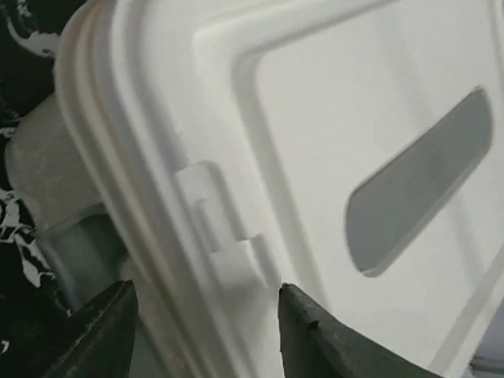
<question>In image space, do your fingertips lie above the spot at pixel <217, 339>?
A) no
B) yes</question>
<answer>B</answer>
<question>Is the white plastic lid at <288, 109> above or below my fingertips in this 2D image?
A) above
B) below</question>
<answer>A</answer>
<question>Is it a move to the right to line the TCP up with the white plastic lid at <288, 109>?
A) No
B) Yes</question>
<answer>B</answer>
